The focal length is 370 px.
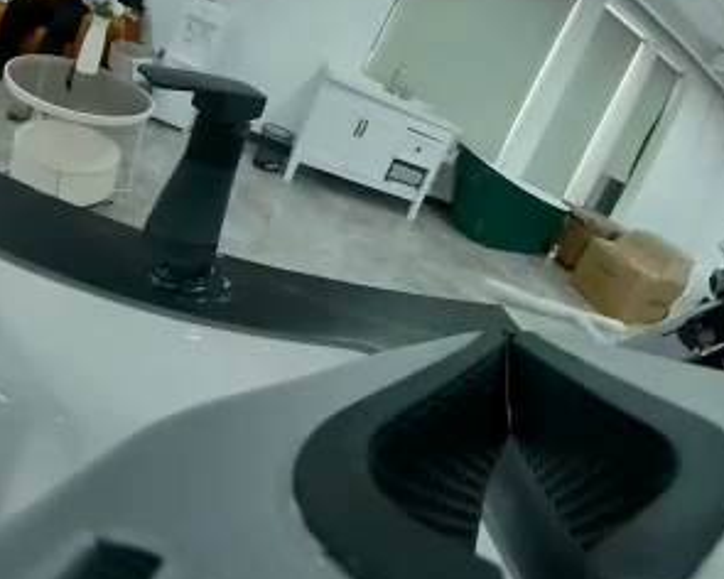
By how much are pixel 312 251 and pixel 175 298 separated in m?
1.671

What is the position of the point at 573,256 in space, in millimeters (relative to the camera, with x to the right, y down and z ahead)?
(1856, -204, 3010)

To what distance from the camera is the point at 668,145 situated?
3018 millimetres

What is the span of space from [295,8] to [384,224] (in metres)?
1.697

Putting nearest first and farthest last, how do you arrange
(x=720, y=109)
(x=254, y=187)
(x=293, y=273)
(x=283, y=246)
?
(x=293, y=273) → (x=283, y=246) → (x=254, y=187) → (x=720, y=109)

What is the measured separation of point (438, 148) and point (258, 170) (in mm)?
1244

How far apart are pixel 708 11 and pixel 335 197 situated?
3.778m

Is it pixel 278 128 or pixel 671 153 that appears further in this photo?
pixel 671 153

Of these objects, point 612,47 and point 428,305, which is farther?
point 612,47

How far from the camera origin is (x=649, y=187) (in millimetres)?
3324

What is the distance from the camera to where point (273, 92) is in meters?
2.618

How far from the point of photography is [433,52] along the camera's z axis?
254.4 cm

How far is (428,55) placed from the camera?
255.5 cm

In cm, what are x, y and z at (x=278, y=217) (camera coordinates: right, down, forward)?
(-46.9, -38.0, 214.4)

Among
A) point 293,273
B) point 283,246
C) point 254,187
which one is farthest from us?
point 254,187

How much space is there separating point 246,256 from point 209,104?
5.091ft

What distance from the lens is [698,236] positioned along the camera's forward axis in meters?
3.570

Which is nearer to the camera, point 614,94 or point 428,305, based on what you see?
point 428,305

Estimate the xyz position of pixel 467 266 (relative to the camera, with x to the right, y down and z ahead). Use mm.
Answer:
(698, -137, 2499)

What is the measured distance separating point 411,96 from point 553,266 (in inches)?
77.68

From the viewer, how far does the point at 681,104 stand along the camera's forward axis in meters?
2.718

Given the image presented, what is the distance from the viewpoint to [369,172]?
2577 millimetres

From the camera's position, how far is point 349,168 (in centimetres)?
254.0
